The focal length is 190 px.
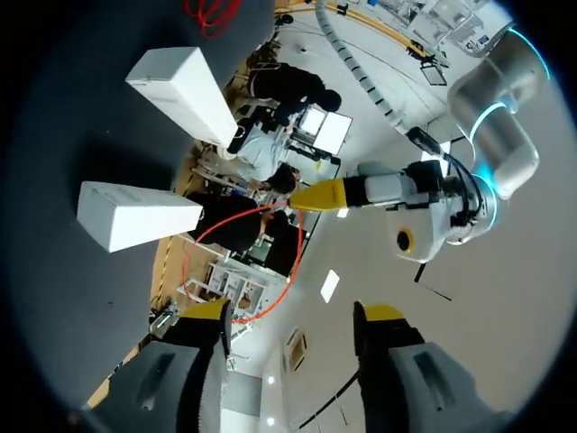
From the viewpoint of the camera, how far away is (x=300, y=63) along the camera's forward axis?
220.0cm

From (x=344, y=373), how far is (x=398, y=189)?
275.1 centimetres

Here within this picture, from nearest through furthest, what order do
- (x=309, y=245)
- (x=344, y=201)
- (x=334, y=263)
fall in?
(x=344, y=201), (x=334, y=263), (x=309, y=245)

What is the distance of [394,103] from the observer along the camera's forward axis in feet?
7.505

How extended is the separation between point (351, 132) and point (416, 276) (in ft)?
11.148

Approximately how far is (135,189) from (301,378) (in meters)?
3.965

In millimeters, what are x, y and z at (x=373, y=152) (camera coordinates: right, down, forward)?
(2041, -1741, 4308)

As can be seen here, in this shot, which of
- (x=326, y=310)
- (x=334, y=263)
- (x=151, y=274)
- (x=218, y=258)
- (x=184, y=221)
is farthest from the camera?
(x=218, y=258)

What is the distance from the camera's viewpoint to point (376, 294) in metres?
2.244

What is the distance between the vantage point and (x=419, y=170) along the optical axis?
174 millimetres

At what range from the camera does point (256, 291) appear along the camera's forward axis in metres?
4.568

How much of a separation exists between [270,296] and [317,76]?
15.633ft

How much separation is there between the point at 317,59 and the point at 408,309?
3.410 meters

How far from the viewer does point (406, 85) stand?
1.776 meters

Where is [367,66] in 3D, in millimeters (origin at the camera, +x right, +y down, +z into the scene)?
(1001, -2084, 1790)

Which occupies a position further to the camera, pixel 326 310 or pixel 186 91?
pixel 326 310

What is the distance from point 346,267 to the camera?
3452mm

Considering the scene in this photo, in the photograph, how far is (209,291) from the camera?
4.142 meters

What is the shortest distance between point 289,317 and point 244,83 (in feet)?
17.302

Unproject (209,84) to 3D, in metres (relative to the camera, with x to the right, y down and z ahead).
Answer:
(-0.126, -0.204, 0.211)

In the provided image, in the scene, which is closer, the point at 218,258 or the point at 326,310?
the point at 326,310

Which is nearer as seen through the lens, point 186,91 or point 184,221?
point 186,91

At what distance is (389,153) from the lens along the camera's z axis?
347.0cm
